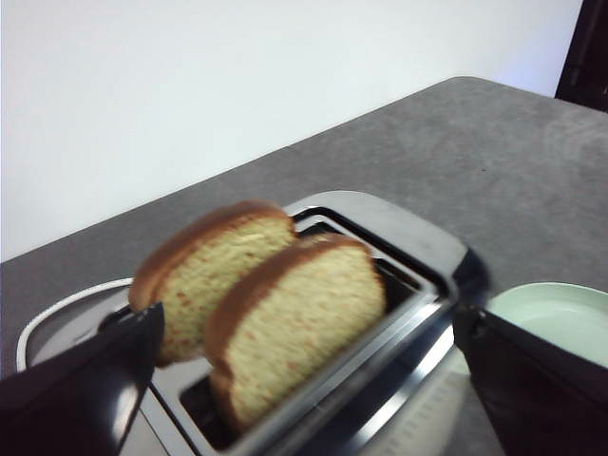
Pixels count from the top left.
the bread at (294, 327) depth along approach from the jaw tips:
2.4 inches.
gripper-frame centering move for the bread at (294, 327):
Left by 0.3 inches, down by 1.8 inches.
